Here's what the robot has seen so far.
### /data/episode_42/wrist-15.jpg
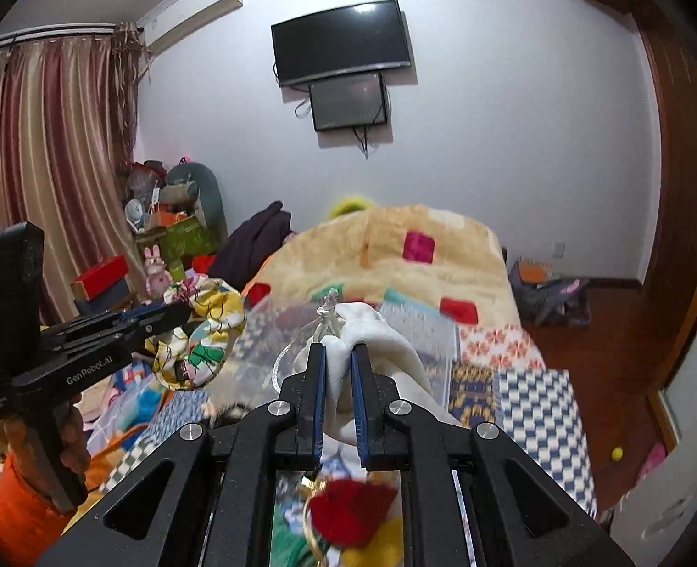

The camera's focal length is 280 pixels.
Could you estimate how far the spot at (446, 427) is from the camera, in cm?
7
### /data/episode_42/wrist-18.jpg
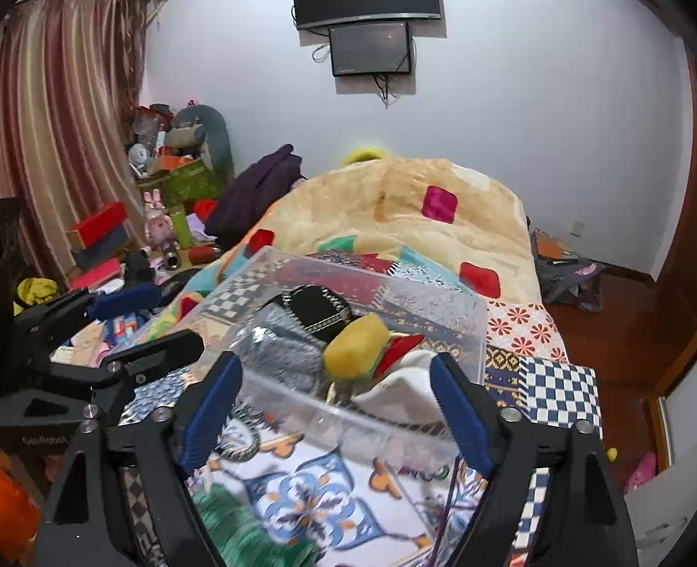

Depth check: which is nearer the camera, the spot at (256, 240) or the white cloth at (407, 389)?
white cloth at (407, 389)
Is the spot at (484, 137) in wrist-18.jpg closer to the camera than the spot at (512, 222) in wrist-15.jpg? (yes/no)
Yes
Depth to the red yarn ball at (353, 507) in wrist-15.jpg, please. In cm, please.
18
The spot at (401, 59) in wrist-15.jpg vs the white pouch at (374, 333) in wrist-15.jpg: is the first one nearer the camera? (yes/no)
No
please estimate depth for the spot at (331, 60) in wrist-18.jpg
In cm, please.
109
